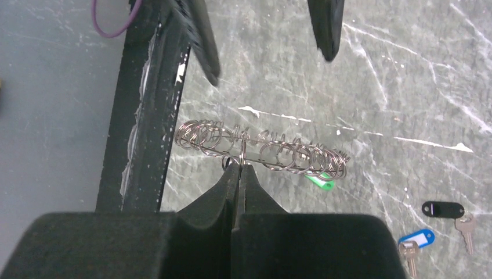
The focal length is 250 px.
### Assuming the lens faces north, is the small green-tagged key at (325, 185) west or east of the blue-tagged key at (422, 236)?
west

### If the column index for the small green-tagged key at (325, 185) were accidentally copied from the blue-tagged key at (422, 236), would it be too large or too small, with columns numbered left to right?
too large

